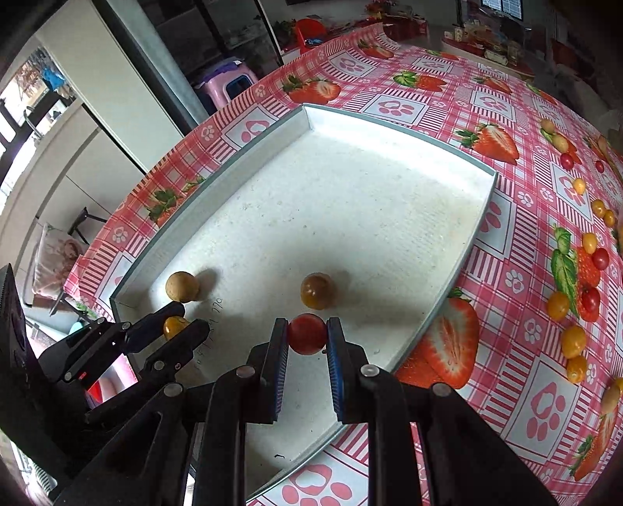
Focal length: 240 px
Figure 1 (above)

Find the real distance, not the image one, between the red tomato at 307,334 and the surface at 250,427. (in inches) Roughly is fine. 3
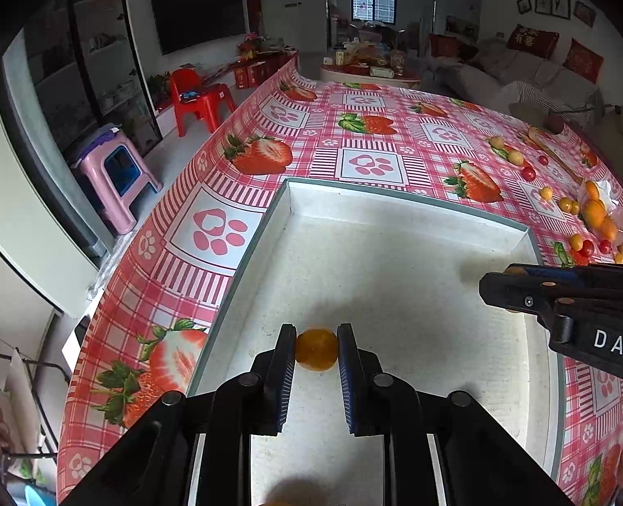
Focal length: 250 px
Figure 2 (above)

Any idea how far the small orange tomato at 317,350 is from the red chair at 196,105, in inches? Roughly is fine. 76
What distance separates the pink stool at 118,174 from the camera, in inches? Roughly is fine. 37
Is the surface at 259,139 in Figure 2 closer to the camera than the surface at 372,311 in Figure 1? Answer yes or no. No.
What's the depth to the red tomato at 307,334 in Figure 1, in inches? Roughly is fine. 4
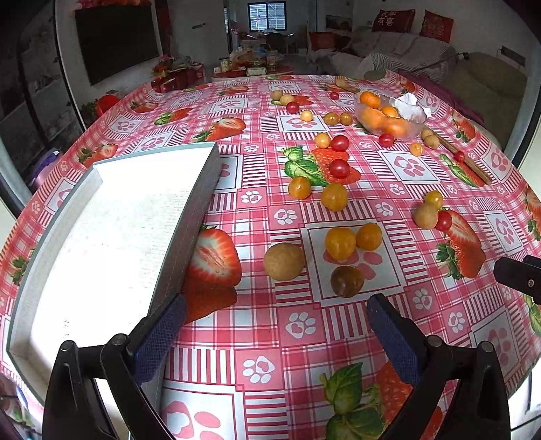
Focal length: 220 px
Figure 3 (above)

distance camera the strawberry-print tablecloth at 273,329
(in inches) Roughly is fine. 5
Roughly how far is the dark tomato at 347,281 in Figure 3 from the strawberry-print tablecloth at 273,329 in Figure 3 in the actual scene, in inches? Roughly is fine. 2
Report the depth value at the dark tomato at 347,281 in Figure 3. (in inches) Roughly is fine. 5
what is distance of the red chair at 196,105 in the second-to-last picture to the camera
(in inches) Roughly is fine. 57
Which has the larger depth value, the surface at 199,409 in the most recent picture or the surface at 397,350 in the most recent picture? surface at 199,409 in the most recent picture
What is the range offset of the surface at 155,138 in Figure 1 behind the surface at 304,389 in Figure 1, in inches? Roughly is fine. 30
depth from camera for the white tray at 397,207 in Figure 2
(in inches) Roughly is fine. 7
